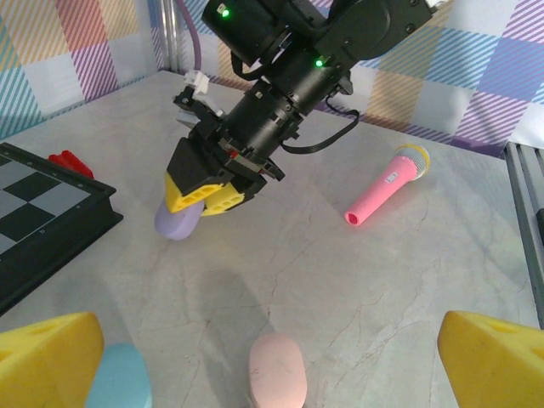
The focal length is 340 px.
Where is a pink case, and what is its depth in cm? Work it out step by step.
Position in the image: (277, 371)
Edge pixels: (248, 370), (305, 370)
Span in the image = 305 − 248 = 57 px
True span ≈ 4.1 cm
Depth = focal length × true span / span in the image = 340 × 4.1 / 57 = 24.5 cm
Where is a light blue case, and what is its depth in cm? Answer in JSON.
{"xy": [119, 377], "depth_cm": 22.7}
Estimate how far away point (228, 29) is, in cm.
26.9
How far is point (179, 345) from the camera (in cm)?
27.4
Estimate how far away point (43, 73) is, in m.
0.538
